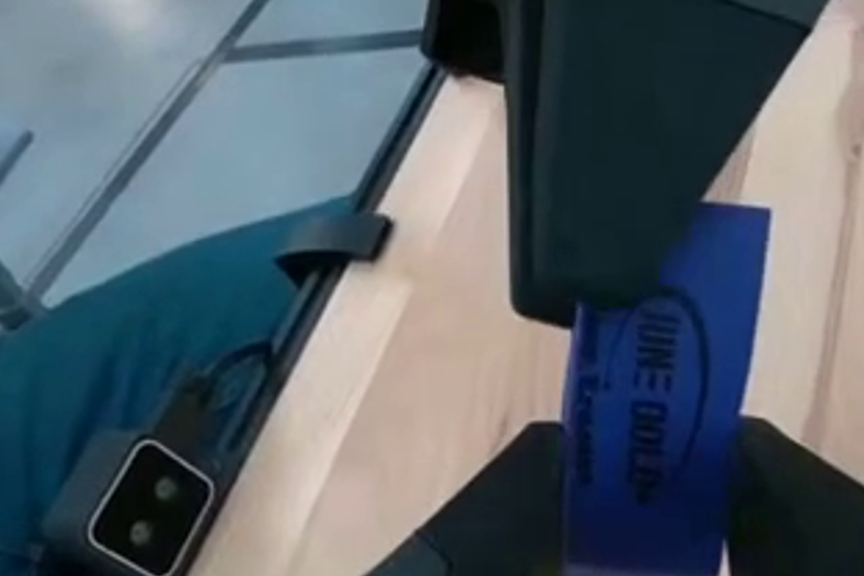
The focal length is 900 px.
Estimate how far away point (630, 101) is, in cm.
9.6
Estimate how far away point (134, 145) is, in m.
2.32
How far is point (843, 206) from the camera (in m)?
0.35
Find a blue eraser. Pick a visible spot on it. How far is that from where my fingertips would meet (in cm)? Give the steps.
Where the fingertips would meet: pixel (639, 453), depth ≈ 10.9 cm
Blue eraser: pixel (652, 397), depth ≈ 9.9 cm
Forward = object depth - fingertip depth = 9.9 - 10.9 = -1.0 cm
Right of the fingertips ≈ 0.0 cm
Down from the fingertips ≈ -0.8 cm
Total distance = √(forward² + right² + down²) = √((-1.0)² + 0.0² + (-0.8)²) = 1.3 cm
